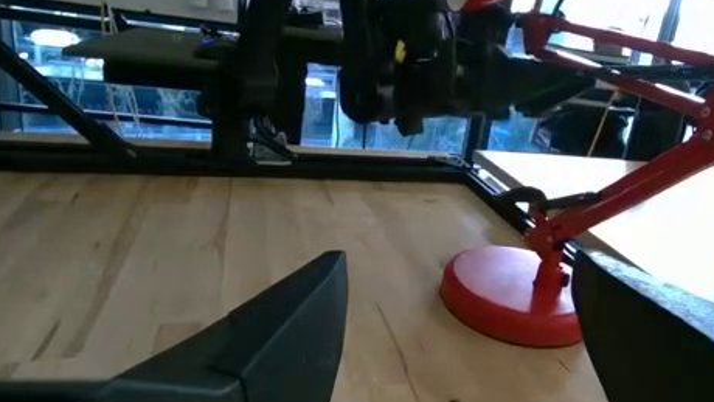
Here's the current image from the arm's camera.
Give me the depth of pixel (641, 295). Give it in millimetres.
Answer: About 75 millimetres.
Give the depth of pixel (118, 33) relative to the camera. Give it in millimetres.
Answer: About 1265 millimetres.
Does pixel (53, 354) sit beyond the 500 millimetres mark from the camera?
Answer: No.
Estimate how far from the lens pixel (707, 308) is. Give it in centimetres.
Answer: About 7.1 centimetres.
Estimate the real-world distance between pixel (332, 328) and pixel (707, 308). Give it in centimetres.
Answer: About 6.2 centimetres.
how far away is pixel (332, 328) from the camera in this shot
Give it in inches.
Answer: About 3.7 inches.
